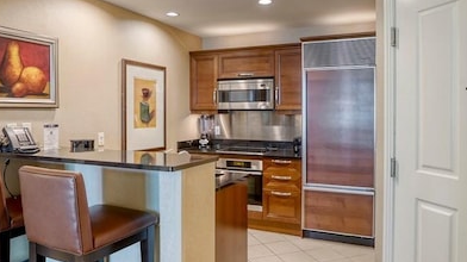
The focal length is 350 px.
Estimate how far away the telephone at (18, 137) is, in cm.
245.3
